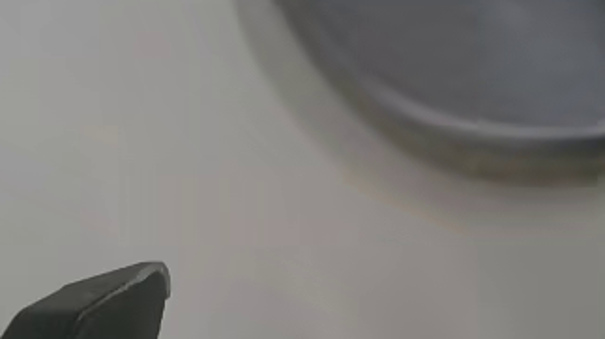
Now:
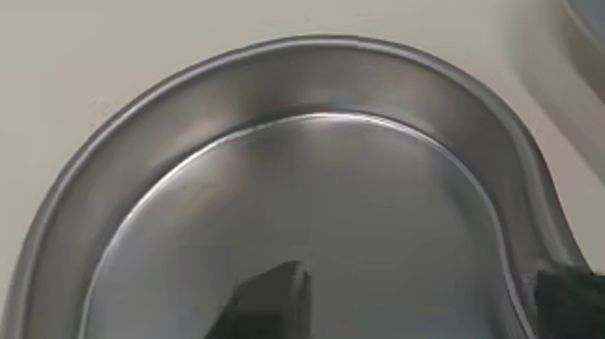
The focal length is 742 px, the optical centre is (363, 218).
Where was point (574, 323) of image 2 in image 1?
on the gripper
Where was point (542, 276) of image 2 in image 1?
on the gripper
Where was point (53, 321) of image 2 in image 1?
out of view
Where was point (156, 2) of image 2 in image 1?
out of view
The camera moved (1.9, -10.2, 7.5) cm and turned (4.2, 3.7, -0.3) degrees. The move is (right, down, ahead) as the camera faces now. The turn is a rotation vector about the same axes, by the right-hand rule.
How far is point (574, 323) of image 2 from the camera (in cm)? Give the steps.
Match in image 1: it moves with the camera, so can't triangulate
Depth by eye ≈ 8.5 cm
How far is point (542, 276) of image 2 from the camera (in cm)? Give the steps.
Match in image 1: it moves with the camera, so can't triangulate
Depth by eye ≈ 9.7 cm
